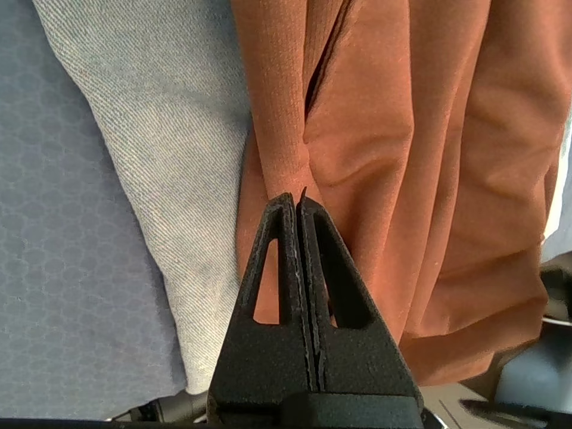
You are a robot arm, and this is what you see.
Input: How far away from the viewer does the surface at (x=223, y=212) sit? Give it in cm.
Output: 17.9 centimeters
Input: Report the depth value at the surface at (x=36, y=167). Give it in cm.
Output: 13.3 centimeters
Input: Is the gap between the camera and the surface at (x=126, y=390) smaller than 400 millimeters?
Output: yep
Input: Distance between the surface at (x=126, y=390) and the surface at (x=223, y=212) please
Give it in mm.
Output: 106 millimeters
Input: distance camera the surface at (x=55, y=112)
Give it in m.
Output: 0.132 meters
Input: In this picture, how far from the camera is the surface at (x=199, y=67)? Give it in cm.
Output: 15.3 centimeters
